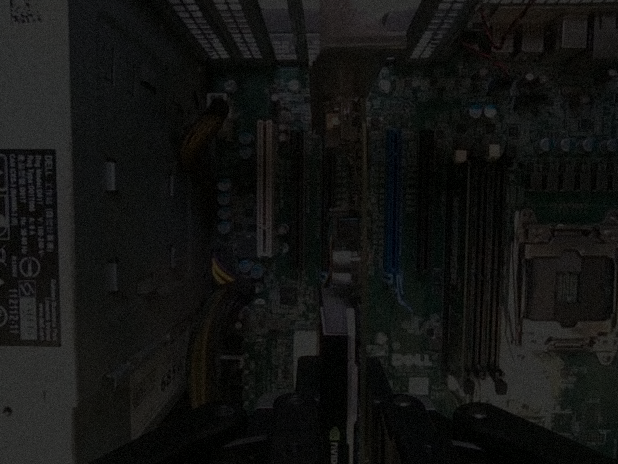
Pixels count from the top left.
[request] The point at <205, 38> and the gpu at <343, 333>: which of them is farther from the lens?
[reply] point at <205, 38>
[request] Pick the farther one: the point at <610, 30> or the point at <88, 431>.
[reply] point at <610, 30>
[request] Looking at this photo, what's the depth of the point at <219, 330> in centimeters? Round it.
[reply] 20
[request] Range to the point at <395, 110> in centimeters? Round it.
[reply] 27
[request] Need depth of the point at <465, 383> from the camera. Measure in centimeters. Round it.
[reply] 27
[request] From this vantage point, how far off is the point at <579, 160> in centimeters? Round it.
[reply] 27
